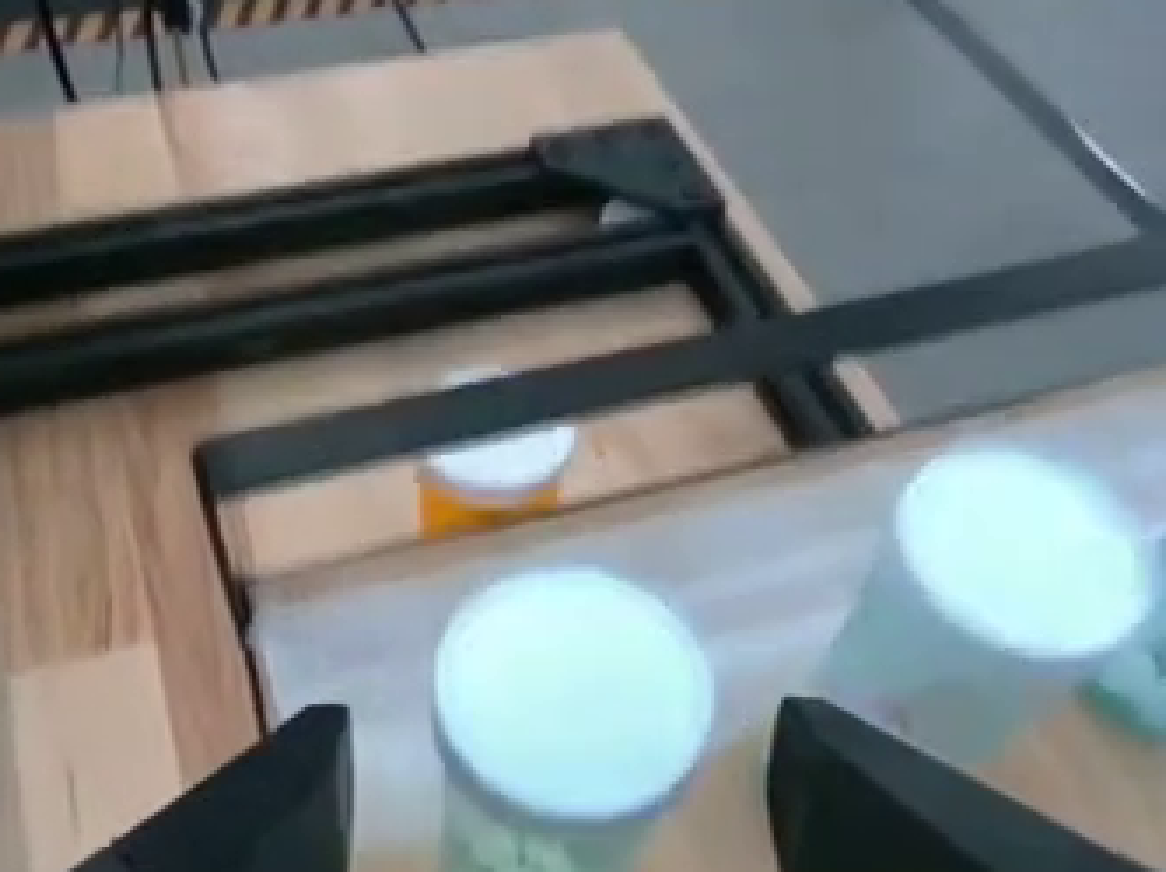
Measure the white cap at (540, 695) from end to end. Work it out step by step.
True span ≈ 2.5 cm
Edges: (435, 695), (712, 695)
Span in pixels = 712 − 435 = 277 px
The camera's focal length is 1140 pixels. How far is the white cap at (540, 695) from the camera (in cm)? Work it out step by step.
Distance = focal length × true span ÷ span in pixels = 1140 × 2.5 ÷ 277 = 10.3 cm
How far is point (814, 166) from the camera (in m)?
1.877
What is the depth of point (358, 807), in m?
0.158
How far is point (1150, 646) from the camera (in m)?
0.165
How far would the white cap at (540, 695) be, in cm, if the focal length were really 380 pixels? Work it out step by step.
Distance = focal length × true span ÷ span in pixels = 380 × 2.5 ÷ 277 = 3.4 cm
